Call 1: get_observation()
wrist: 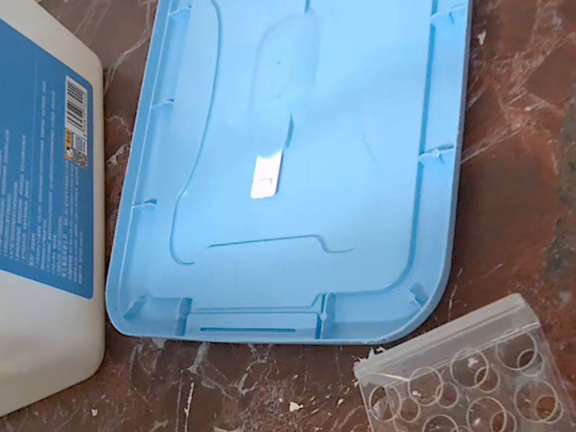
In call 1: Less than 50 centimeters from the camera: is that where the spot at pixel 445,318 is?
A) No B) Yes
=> B
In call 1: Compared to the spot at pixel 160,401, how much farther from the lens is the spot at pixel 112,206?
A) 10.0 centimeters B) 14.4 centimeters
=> A
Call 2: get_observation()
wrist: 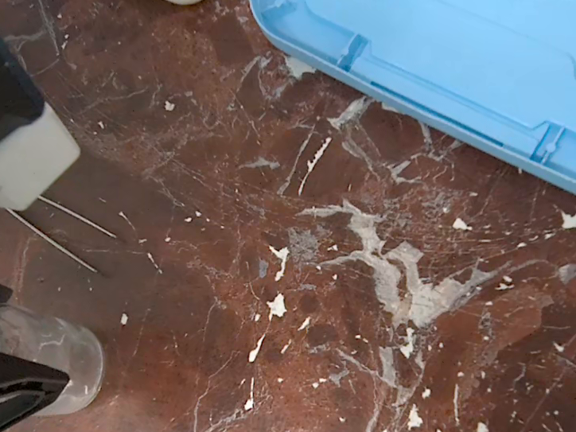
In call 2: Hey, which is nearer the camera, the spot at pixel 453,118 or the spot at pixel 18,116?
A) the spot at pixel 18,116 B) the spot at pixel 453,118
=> A
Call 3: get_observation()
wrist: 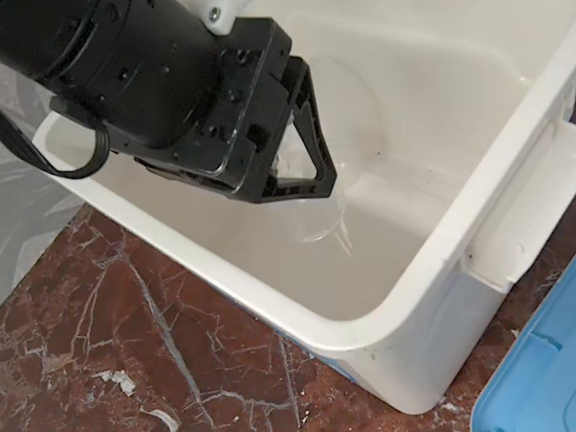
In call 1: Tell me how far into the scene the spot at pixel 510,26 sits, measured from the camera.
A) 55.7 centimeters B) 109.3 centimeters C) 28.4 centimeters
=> C
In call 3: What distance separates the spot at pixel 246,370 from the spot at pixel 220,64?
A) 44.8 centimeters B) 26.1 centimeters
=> B
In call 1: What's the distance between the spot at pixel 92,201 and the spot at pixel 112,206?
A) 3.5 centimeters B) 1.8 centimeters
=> B
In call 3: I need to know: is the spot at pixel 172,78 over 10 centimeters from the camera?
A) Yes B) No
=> A
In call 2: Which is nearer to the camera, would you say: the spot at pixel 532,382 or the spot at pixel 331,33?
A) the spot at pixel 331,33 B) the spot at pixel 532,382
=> B
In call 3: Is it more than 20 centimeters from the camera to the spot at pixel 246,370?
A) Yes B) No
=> A
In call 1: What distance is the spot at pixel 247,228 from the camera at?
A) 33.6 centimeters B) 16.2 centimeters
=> A
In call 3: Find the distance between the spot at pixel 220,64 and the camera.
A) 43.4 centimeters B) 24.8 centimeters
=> B
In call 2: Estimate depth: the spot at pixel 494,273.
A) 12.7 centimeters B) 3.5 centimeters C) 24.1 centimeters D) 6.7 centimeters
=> C
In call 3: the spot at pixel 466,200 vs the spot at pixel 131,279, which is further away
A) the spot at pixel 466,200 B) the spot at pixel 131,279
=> B
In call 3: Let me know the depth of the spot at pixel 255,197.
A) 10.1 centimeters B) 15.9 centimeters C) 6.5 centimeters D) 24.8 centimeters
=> D
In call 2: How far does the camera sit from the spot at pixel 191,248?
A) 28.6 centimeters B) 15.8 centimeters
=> A
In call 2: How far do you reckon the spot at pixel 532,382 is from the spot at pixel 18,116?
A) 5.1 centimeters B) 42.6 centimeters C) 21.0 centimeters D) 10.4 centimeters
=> C
